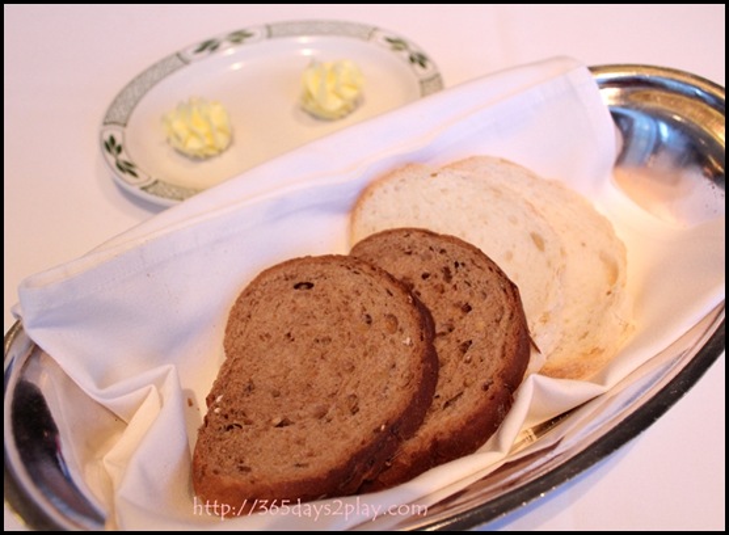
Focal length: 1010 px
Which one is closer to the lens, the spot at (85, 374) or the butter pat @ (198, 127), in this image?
The spot at (85, 374)
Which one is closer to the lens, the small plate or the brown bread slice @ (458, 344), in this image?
The brown bread slice
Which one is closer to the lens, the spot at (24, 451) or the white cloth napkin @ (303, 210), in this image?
The spot at (24, 451)
